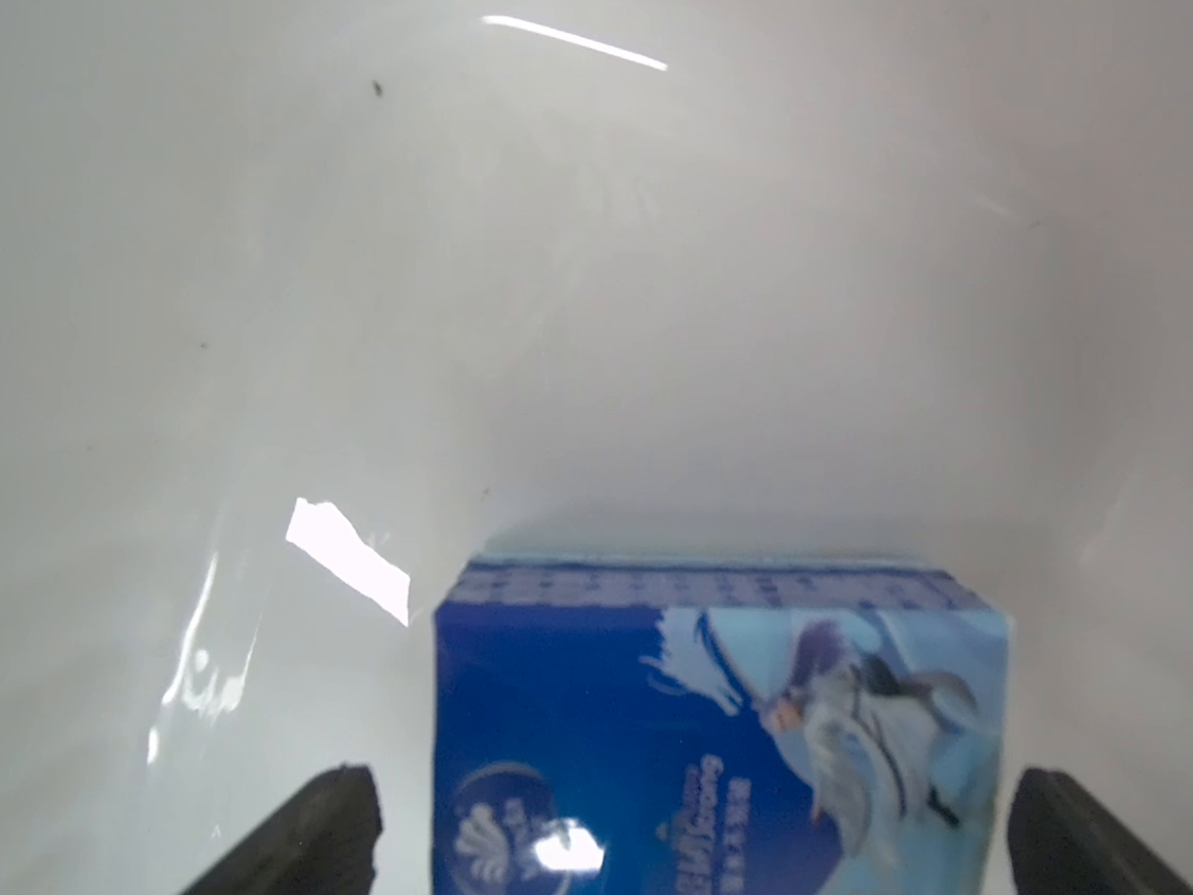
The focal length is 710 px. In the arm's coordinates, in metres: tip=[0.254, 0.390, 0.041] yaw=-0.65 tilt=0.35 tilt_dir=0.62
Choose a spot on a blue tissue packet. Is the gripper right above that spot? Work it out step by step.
Blue tissue packet: at (719, 762)
Spot straight below the gripper: (700, 811)
Gap right in the picture ≈ 0.002 m
Gap up in the picture ≈ 0.008 m
Picture right, in the arm's axes = (cos(yaw), sin(yaw)) = (cos(-0.65), sin(-0.65)) = (0.796, -0.605)
Picture up, in the arm's axes = (-sin(yaw), cos(yaw)) = (0.605, 0.796)
Move = gap right × picture right + gap up × picture up = 0.002 × (0.796, -0.605) + 0.008 × (0.605, 0.796) = (0.006, 0.005) m
New position = tip + move = (0.254, 0.390) + (0.006, 0.005) = (0.260, 0.395) m
Length of the move = √(0.006² + 0.005²) = 0.008 m
Lined up (within 0.02 m)? 0.008 < 0.02, so yes
